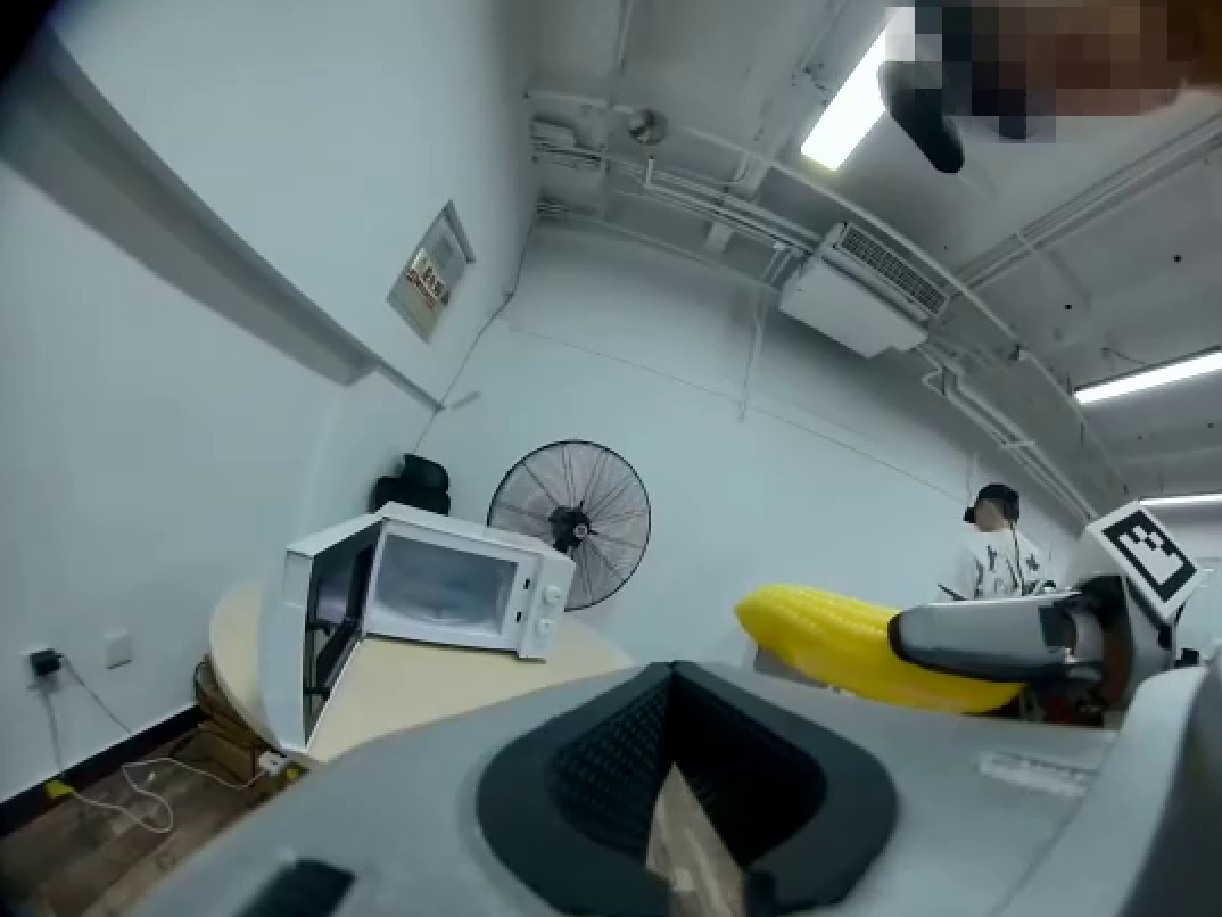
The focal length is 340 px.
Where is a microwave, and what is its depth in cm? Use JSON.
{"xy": [399, 572], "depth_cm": 58.9}
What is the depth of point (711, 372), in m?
2.24
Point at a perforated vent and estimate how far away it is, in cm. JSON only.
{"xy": [854, 244], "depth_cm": 153.3}
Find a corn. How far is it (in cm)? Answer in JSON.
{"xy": [824, 635], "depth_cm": 15.1}
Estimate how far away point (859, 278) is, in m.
1.75
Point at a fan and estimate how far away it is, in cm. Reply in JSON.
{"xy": [572, 494], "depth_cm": 154.4}
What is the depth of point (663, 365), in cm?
217.3
